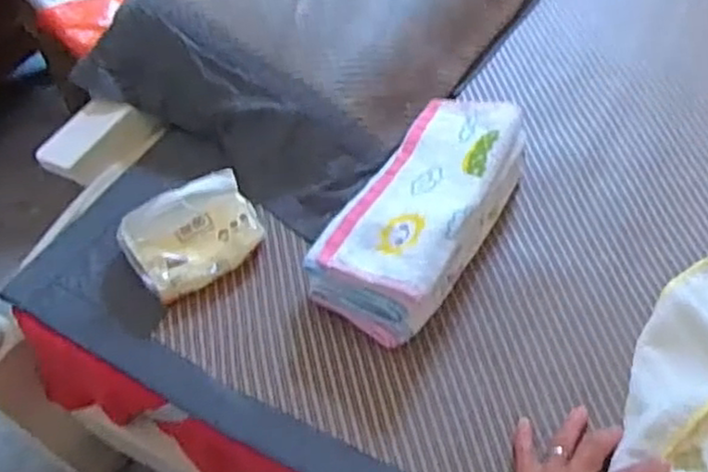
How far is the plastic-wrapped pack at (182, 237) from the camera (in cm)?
70.8
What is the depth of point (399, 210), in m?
0.657
